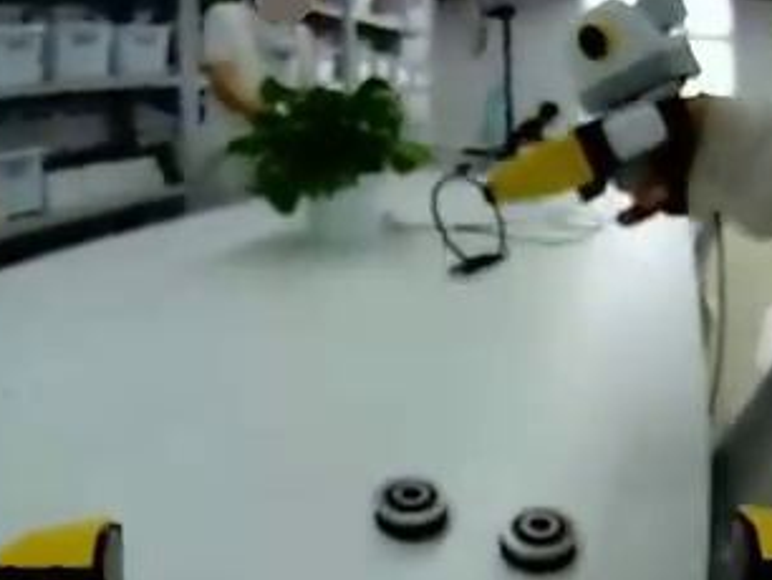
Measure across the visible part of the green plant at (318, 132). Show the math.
True size ≈ 28.2 cm
Edge pixels: (246, 158), (400, 104)
Apparent size = √((400 - 246)² + (158 - 104)²) = 163 px
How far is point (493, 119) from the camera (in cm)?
222.9
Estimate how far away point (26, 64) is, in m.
1.605
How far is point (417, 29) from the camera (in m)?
4.549
